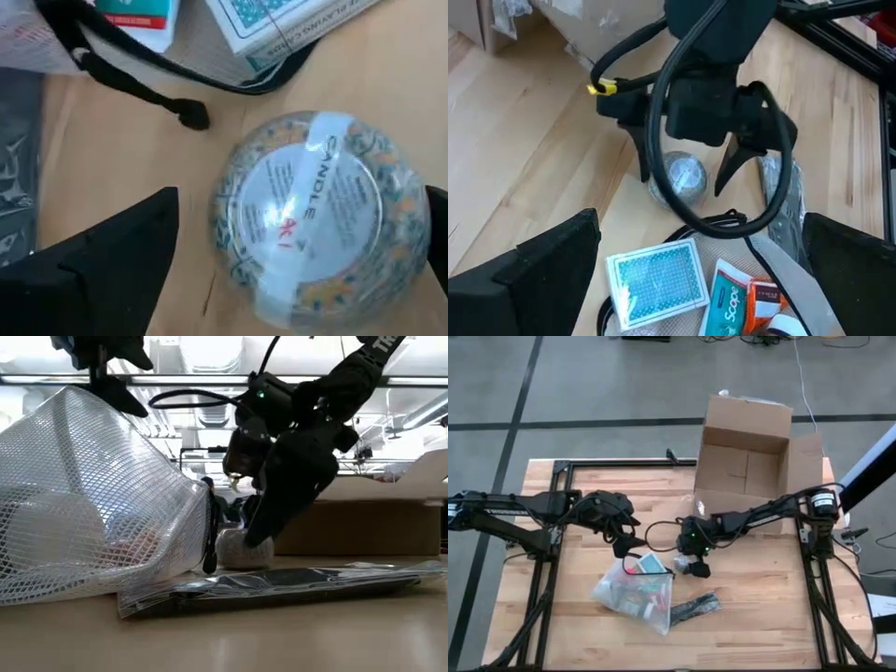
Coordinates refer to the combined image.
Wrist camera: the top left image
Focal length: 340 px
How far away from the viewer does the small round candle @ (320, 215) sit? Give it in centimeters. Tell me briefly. 8.8 centimeters.
